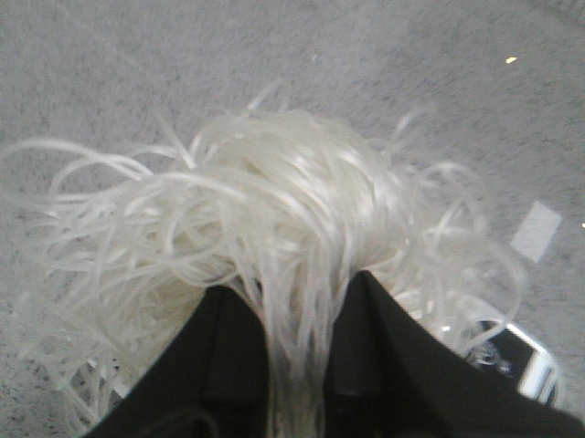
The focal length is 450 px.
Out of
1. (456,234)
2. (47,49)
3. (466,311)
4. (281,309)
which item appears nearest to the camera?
(281,309)

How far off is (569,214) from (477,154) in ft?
0.231

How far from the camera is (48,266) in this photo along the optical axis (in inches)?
8.84

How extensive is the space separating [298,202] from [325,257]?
0.052 ft

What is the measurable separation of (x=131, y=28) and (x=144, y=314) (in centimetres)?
28.8

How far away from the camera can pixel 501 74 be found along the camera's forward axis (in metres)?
0.377

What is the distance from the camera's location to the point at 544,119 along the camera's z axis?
1.154 feet

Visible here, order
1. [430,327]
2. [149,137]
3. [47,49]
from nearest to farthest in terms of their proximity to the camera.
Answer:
[430,327] → [149,137] → [47,49]

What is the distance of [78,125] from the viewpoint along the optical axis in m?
0.290

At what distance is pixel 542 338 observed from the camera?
252mm

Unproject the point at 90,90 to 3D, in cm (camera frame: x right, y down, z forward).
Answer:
(-13.8, -7.4, 30.8)

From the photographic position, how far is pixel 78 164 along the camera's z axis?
27.3 centimetres

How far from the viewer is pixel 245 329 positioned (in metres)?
0.090

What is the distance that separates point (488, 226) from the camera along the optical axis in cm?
28.8

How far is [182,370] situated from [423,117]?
11.78 inches

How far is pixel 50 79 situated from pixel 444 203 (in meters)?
0.275

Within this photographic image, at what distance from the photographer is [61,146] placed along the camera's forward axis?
278 millimetres

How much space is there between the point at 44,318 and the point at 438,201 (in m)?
0.228

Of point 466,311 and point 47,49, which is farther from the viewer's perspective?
point 47,49

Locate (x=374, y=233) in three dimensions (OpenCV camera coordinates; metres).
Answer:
(0.022, 0.009, 0.121)

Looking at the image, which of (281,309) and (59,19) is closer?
(281,309)

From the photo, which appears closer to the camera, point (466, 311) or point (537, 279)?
point (466, 311)

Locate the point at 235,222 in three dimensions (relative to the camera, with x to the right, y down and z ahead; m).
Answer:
(-0.015, 0.006, 0.112)
